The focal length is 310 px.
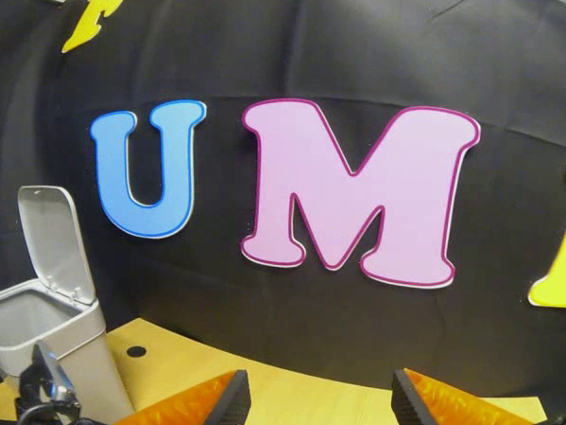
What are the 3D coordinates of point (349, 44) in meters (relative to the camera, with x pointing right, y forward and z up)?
(0.086, 0.364, 0.282)

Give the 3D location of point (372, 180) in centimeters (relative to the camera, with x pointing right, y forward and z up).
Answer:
(11.9, 38.7, 5.1)

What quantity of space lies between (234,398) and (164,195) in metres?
0.489

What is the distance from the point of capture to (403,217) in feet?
1.257

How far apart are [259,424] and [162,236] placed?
17.78 inches

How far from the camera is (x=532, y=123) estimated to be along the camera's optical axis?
0.286 metres

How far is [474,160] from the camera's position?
1.088ft

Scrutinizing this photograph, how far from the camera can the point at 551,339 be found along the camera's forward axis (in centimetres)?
32.4

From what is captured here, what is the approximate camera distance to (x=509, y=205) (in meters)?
0.324

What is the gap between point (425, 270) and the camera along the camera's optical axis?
39.0cm

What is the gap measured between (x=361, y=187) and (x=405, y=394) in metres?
0.329

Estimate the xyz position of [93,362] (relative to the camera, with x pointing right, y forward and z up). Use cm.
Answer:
(-29.3, 32.3, -23.4)

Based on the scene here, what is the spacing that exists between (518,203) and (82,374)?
0.685 metres

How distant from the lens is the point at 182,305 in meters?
0.606

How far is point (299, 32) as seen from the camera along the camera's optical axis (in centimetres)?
38.7

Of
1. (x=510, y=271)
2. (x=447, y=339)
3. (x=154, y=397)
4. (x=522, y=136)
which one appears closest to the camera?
(x=522, y=136)

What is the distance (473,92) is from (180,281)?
25.30 inches

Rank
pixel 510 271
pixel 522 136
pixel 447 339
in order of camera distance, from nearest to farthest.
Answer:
1. pixel 522 136
2. pixel 510 271
3. pixel 447 339

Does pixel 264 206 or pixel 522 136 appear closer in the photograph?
pixel 522 136

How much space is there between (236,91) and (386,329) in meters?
0.508

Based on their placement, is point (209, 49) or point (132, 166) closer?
point (209, 49)

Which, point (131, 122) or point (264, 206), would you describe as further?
point (131, 122)

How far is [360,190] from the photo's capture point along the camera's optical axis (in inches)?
15.64
